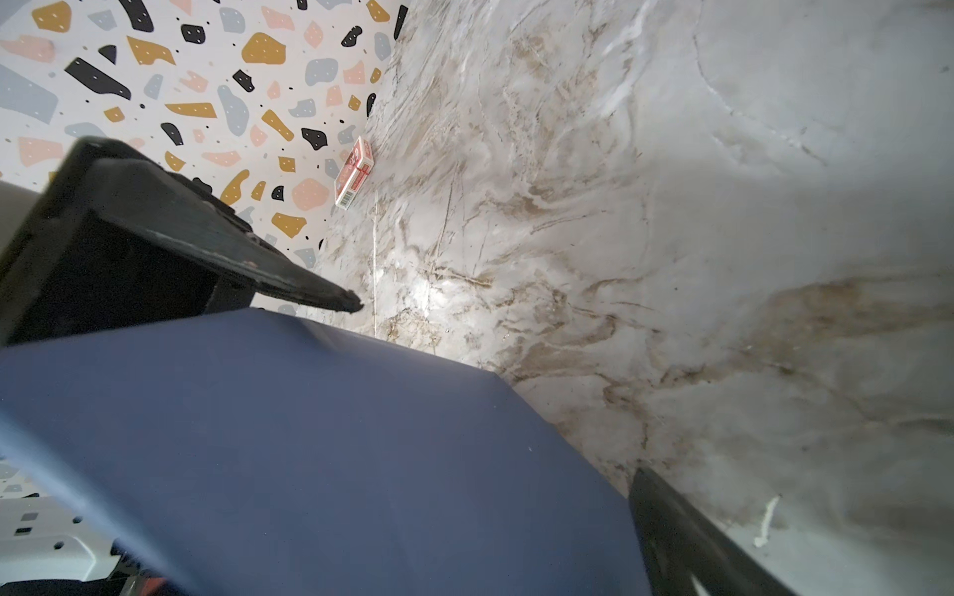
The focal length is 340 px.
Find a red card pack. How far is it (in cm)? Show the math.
Position in the image: (354, 173)
Endpoints: (337, 205), (370, 144)
Span in the image = √((370 − 337)² + (205 − 144)²) = 69 px
Actual span ≈ 10.0 cm
Distance from the camera = focal length × actual span / span in the image = 340 × 10.0 / 69 = 49.3 cm
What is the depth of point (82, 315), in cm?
10.5
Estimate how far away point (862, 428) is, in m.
0.108
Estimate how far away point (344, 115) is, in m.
0.607
